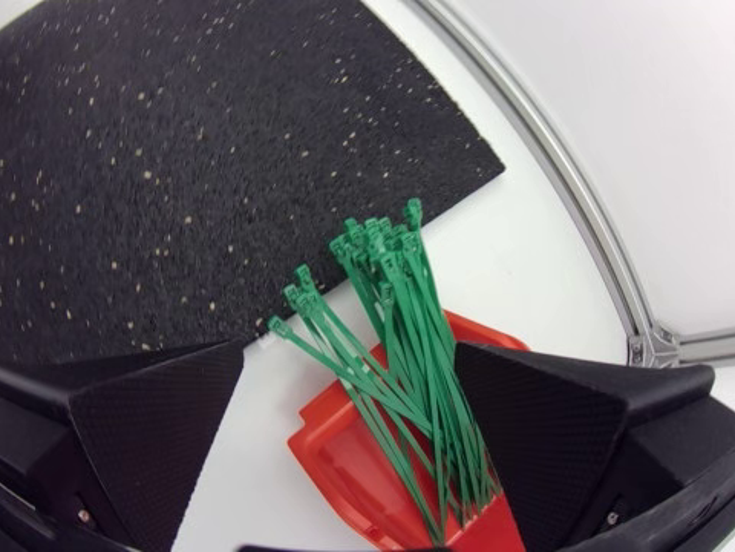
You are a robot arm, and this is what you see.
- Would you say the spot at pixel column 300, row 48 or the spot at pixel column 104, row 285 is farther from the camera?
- The spot at pixel column 300, row 48.
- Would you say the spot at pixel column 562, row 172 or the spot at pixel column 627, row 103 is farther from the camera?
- The spot at pixel column 562, row 172.
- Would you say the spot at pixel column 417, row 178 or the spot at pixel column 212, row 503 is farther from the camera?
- The spot at pixel column 417, row 178.
